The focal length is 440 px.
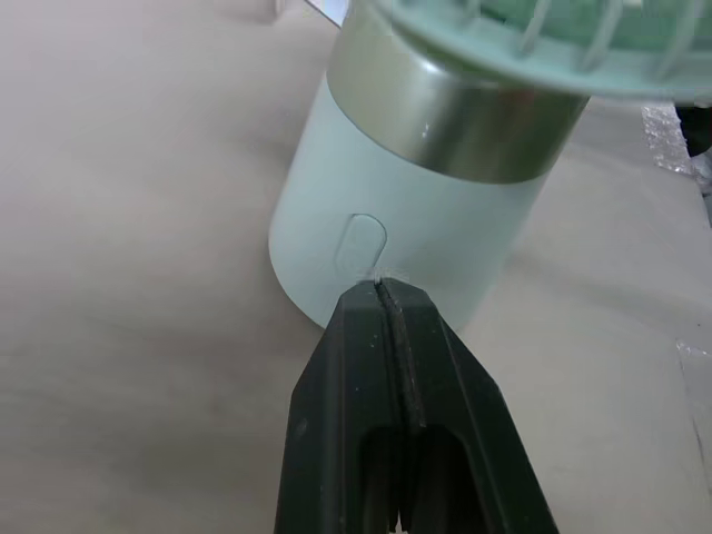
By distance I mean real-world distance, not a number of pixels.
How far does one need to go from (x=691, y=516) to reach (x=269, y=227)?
0.487 feet

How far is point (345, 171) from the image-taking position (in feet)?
0.35

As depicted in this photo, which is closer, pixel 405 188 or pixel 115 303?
pixel 405 188

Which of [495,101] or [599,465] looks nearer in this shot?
[495,101]

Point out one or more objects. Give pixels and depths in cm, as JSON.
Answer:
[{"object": "oval button", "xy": [364, 244], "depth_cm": 11.1}]

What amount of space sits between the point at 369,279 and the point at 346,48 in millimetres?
56

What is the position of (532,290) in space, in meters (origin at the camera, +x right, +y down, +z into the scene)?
(0.066, 0.010, 0.163)

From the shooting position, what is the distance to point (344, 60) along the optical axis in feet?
0.34

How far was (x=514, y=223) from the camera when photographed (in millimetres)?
112

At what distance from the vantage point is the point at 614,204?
0.22 m

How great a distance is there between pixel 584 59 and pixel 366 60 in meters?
0.05

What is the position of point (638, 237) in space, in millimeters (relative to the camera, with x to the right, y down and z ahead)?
(133, -13, 204)

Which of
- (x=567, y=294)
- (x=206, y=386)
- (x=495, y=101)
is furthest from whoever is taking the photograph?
(x=567, y=294)

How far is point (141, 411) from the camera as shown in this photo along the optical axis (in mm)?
106

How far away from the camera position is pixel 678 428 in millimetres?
137

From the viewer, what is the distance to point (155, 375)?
11.2 cm

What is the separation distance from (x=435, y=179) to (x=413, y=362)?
5.0cm

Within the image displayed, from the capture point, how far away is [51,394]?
0.10 m
